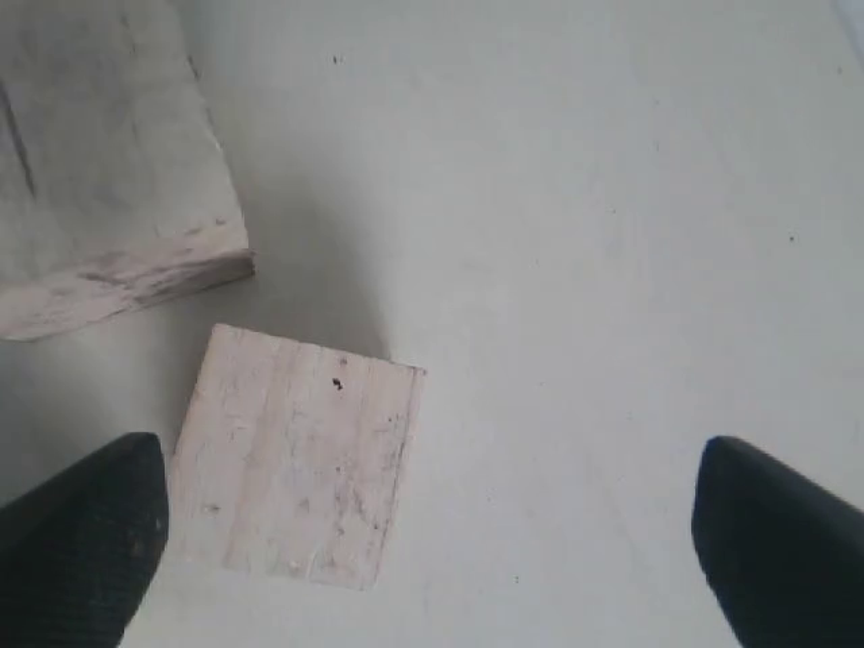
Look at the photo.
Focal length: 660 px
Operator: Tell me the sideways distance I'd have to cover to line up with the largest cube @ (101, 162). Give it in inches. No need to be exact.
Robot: The side offset from the fingertips to the largest cube @ (101, 162) works out to 3in to the left.
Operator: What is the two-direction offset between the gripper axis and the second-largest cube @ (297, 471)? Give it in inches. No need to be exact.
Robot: To line the gripper up with the second-largest cube @ (297, 471) in its own frame, it should move 1in to the left and 1in down.
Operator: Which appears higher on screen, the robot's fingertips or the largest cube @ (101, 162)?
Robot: The largest cube @ (101, 162) is higher in the picture.
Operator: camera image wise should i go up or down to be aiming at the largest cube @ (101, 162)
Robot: In the camera picture, the jaws need to travel toward the largest cube @ (101, 162) by going up.
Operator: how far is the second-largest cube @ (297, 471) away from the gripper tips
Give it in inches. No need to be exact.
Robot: The gap from the gripper tips to the second-largest cube @ (297, 471) is around 2in.
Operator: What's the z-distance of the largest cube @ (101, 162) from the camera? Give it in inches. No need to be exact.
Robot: Looking through the camera, the largest cube @ (101, 162) is about 6in away.
